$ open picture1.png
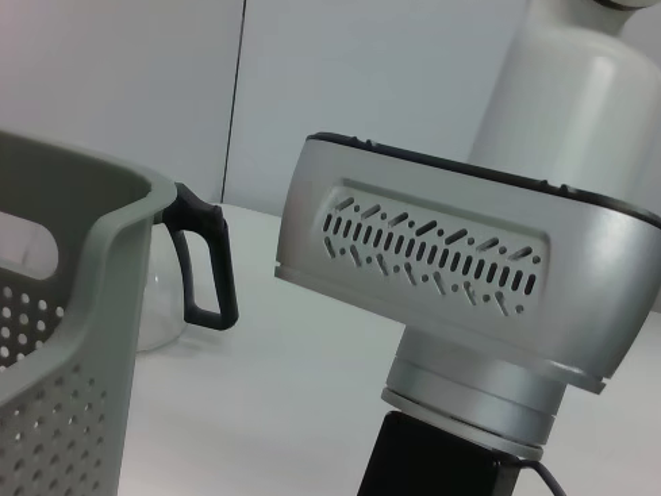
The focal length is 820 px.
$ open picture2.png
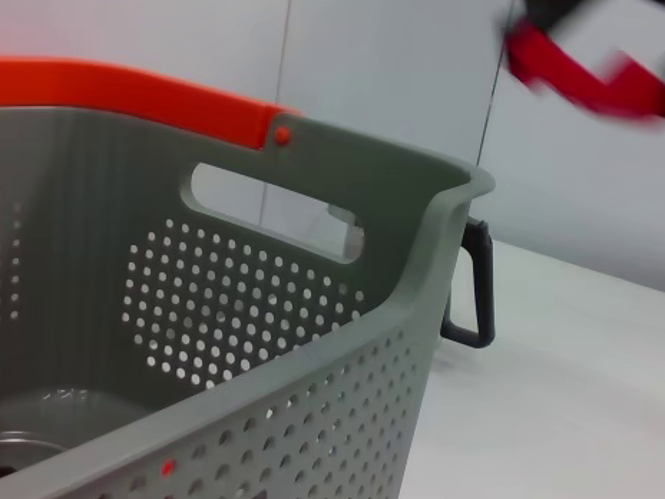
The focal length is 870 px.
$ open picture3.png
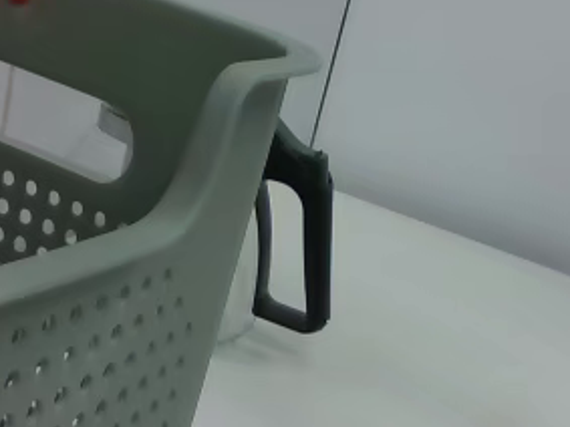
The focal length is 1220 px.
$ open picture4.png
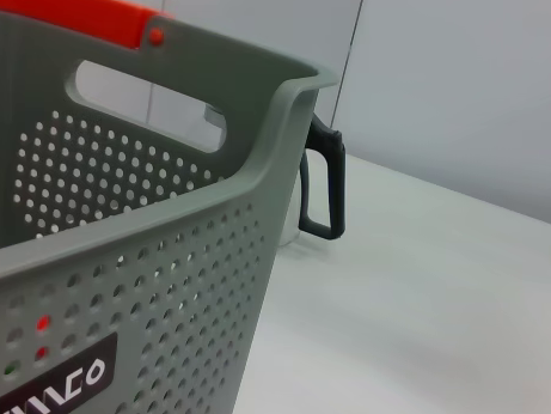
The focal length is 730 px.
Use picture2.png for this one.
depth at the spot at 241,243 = 45 cm
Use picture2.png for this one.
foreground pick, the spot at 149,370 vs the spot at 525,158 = the spot at 149,370
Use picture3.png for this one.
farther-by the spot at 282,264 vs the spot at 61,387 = 47 cm
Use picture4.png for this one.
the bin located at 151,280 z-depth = 25 cm
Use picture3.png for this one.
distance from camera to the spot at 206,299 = 33 cm
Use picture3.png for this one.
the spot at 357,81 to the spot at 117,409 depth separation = 69 cm
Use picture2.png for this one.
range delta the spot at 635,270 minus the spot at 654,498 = 43 cm
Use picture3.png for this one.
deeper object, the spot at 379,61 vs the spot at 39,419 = the spot at 379,61
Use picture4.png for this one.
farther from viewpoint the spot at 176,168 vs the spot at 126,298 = the spot at 176,168
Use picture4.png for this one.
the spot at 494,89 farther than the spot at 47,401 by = 69 cm
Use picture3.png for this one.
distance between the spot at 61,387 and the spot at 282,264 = 48 cm
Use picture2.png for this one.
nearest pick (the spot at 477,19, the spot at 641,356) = the spot at 641,356
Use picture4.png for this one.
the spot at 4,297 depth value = 19 cm
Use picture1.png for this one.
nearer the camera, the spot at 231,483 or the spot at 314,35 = the spot at 231,483
